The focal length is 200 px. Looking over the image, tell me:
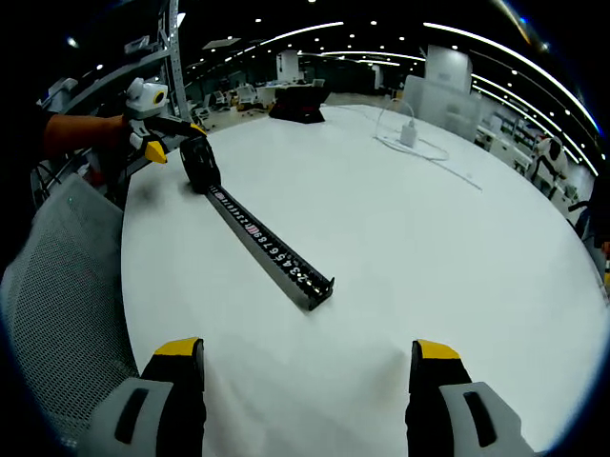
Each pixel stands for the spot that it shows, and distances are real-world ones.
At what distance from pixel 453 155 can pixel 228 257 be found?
1.744 ft

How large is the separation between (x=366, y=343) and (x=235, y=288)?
121mm

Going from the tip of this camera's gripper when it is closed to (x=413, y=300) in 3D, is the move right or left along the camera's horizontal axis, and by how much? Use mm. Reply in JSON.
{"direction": "right", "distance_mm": 89}

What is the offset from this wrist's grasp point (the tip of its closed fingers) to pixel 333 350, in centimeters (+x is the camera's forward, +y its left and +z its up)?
(0.8, -1.5, -2.0)

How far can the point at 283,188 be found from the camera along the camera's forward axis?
0.271m

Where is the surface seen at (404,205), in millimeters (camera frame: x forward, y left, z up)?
(241, -127, 46)

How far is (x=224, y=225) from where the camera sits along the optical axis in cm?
23.0

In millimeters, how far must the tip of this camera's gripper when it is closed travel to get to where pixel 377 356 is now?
55

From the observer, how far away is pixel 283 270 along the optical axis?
0.172m

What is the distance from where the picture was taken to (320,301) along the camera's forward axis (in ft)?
0.514

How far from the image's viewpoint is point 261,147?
384 mm

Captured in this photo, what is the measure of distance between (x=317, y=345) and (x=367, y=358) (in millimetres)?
39

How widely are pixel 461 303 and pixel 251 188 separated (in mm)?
298

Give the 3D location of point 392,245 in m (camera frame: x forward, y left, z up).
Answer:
(0.198, -0.088, -0.005)

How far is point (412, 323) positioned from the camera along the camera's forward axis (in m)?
0.141

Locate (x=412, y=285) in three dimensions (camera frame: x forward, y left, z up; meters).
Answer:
(0.166, -0.096, -0.041)

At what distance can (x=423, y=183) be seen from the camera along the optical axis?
10.94 inches

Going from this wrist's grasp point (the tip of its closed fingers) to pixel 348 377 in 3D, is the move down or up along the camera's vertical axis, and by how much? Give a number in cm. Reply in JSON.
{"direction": "down", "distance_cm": 3.6}

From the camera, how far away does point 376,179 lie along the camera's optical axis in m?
0.282

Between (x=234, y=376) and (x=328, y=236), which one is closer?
(x=234, y=376)

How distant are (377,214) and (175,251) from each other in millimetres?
247

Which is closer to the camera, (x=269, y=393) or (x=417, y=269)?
(x=269, y=393)

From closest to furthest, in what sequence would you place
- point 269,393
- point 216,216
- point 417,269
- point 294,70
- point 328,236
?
point 269,393, point 417,269, point 328,236, point 216,216, point 294,70

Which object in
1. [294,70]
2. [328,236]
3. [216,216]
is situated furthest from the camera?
[294,70]

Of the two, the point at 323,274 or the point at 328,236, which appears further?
the point at 328,236

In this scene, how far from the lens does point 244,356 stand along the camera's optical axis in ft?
0.429

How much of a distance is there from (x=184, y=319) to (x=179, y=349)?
65 mm
